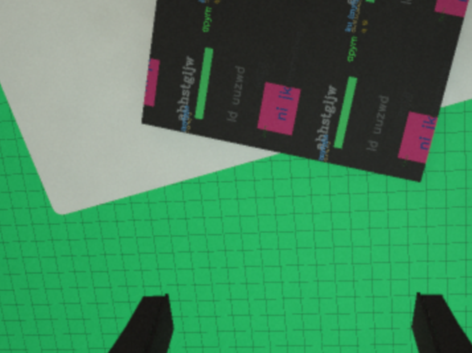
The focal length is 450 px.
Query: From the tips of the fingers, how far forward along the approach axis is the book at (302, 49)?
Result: Around 0.243 m
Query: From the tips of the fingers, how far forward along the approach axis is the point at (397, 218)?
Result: Around 0.215 m
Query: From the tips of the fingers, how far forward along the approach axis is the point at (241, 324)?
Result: Around 0.201 m
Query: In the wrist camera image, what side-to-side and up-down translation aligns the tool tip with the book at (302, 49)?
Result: Right by 0.007 m / up by 0.001 m
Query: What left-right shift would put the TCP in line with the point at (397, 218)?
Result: Right by 0.084 m
